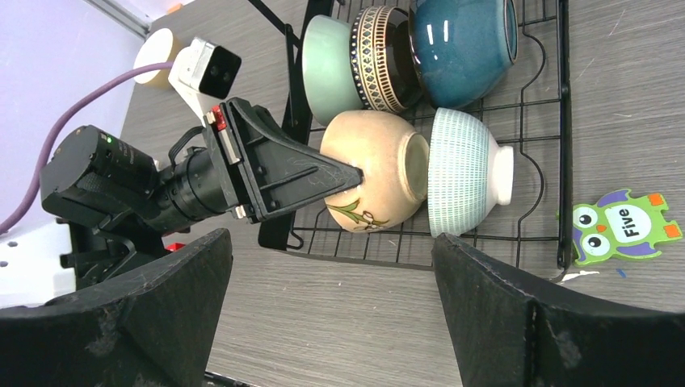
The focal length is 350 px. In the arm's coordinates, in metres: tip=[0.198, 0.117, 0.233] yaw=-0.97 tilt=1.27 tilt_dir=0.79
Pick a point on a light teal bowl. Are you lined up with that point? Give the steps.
Light teal bowl: pixel (326, 72)
Where the gripper would land, going straight down: (454, 285)
Error right in the picture: about -0.075 m
Error up in the picture: about 0.199 m
Picture right, in the arm's axes = (cos(yaw), sin(yaw)) = (cos(-0.97), sin(-0.97)) = (0.565, -0.825)
Picture up, in the arm's axes = (-sin(yaw), cos(yaw)) = (0.825, 0.565)
Move = error right * picture right + error up * picture up = -0.075 * (0.565, -0.825) + 0.199 * (0.825, 0.565) = (0.122, 0.174) m
Target = tip + move = (0.198, 0.117) + (0.122, 0.174) = (0.320, 0.291) m
Distance to move = sqrt(0.122^2 + 0.174^2) = 0.213 m
Lined up (within 0.02 m)? 0.213 >= 0.02, so no
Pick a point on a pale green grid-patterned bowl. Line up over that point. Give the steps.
Pale green grid-patterned bowl: pixel (469, 161)
Where the gripper would land, going straight down: (454, 285)
Error right in the picture: about 0.044 m
Error up in the picture: about 0.075 m
Picture right, in the arm's axes = (cos(yaw), sin(yaw)) = (cos(-0.97), sin(-0.97)) = (0.565, -0.825)
Picture up, in the arm's axes = (-sin(yaw), cos(yaw)) = (0.825, 0.565)
Move = error right * picture right + error up * picture up = 0.044 * (0.565, -0.825) + 0.075 * (0.825, 0.565) = (0.087, 0.006) m
Target = tip + move = (0.198, 0.117) + (0.087, 0.006) = (0.285, 0.123) m
Distance to move = sqrt(0.087^2 + 0.006^2) = 0.087 m
Lined up to begin with (within 0.02 m)? 0.087 >= 0.02, so no
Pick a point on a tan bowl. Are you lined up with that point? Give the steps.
Tan bowl: pixel (371, 140)
Where the gripper would land, going straight down: (454, 285)
Error right in the picture: about -0.024 m
Error up in the picture: about 0.104 m
Picture right, in the arm's axes = (cos(yaw), sin(yaw)) = (cos(-0.97), sin(-0.97)) = (0.565, -0.825)
Picture up, in the arm's axes = (-sin(yaw), cos(yaw)) = (0.825, 0.565)
Move = error right * picture right + error up * picture up = -0.024 * (0.565, -0.825) + 0.104 * (0.825, 0.565) = (0.072, 0.079) m
Target = tip + move = (0.198, 0.117) + (0.072, 0.079) = (0.270, 0.196) m
Distance to move = sqrt(0.072^2 + 0.079^2) = 0.107 m
Lined up (within 0.02 m)? 0.107 >= 0.02, so no
